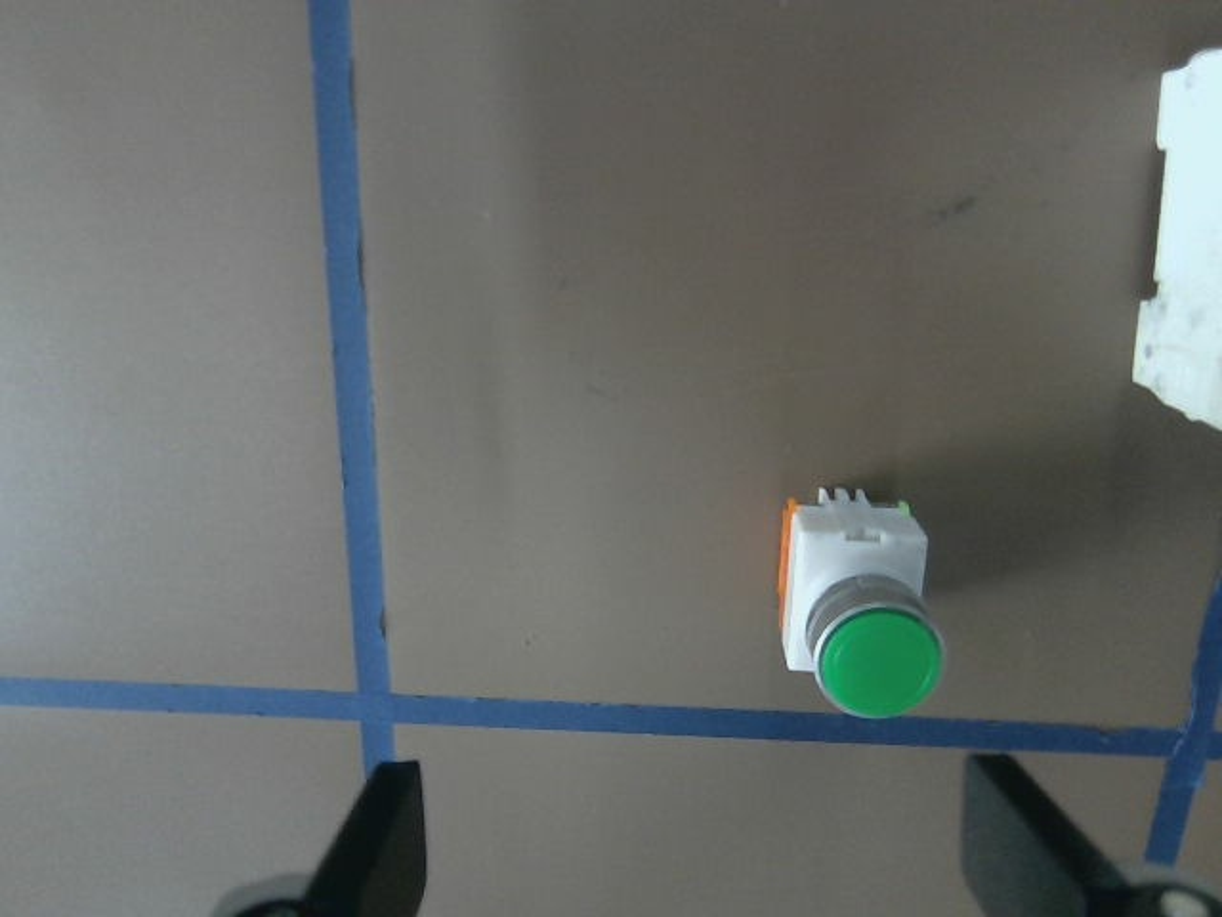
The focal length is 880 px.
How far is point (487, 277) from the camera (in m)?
0.229
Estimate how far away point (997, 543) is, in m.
0.240
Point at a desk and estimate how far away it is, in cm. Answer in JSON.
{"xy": [575, 346], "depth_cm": 23.2}
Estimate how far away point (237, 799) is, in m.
0.281
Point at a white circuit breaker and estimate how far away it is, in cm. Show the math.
Location: (1190, 247)
Edge pixels: (1177, 71), (1177, 409)
Span in pixels = 409 − 71 = 338 px
Physical span ≈ 7.8 cm
Distance from the camera = focal length × physical span ÷ span in pixels = 880 × 7.8 ÷ 338 = 20.3 cm
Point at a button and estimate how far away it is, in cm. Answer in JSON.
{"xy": [869, 618], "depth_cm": 18.4}
